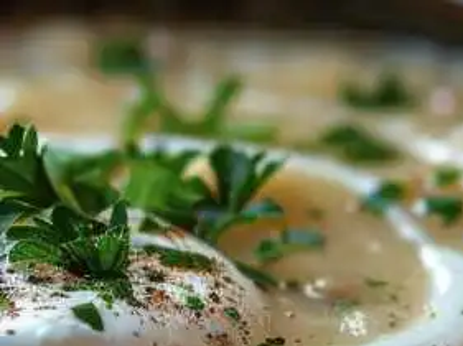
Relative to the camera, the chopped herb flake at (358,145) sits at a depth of 37.3 cm.
